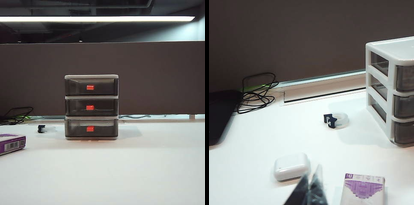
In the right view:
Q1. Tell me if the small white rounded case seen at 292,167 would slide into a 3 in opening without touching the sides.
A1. yes

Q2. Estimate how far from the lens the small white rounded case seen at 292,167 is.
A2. 0.303 m

